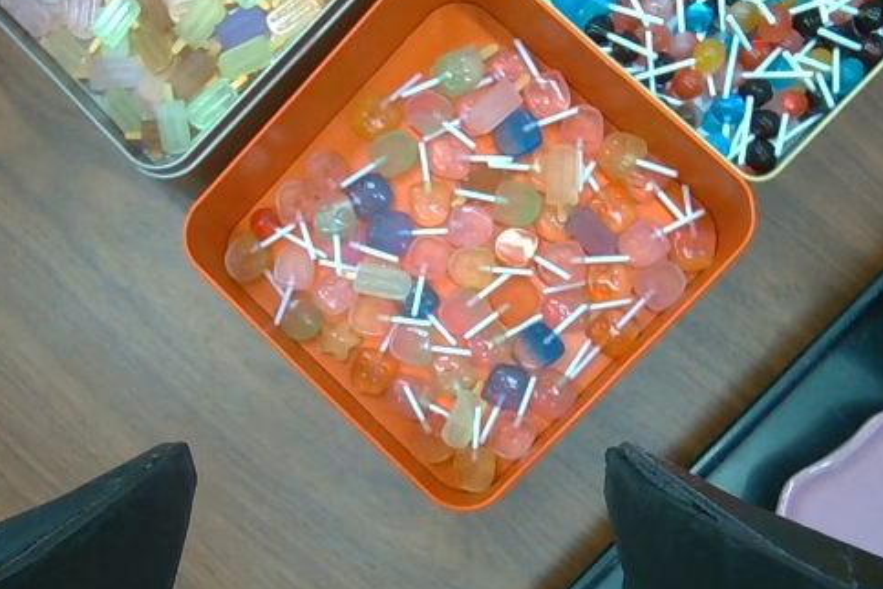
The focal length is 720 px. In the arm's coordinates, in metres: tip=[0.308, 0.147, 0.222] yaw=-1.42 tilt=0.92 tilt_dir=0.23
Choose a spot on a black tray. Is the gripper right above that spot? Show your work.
Black tray: pixel (849, 375)
Where the gripper would land: (445, 421)
Gap right in the image ≈ 0.188 m
Gap up in the image ≈ 0.022 m
Image right, in the arm's axes = (cos(yaw), sin(yaw)) = (cos(-1.42), sin(-1.42)) = (0.150, -0.989)
Image up, in the arm's axes = (-sin(yaw), cos(yaw)) = (0.989, 0.150)
Move = gap right · image right + gap up · image up = 0.188 · (0.150, -0.989) + 0.022 · (0.989, 0.150) = (0.050, -0.183) m
Goal = tip + move = (0.308, 0.147) + (0.050, -0.183) = (0.358, -0.036) m
Distance to move = √(0.050² + (-0.183)²) = 0.190 m
Lined up (within 0.02 m)? 0.190 ≥ 0.02, so no
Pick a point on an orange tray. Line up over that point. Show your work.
Orange tray: pixel (454, 0)
Where the gripper would land: (445, 421)
Gap right in the image ≈ 0.006 m
Gap up in the image ≈ 0.204 m
Image right, in the arm's axes = (cos(yaw), sin(yaw)) = (cos(-1.42), sin(-1.42)) = (0.150, -0.989)
Image up, in the arm's axes = (-sin(yaw), cos(yaw)) = (0.989, 0.150)
Move = gap right · image right + gap up · image up = 0.006 · (0.150, -0.989) + 0.204 · (0.989, 0.150) = (0.203, 0.025) m
Goal = tip + move = (0.308, 0.147) + (0.203, 0.025) = (0.511, 0.172) m
Distance to move = √(0.203² + 0.025²) = 0.205 m
Lined up to begin with (within 0.02 m)? 0.205 ≥ 0.02, so no
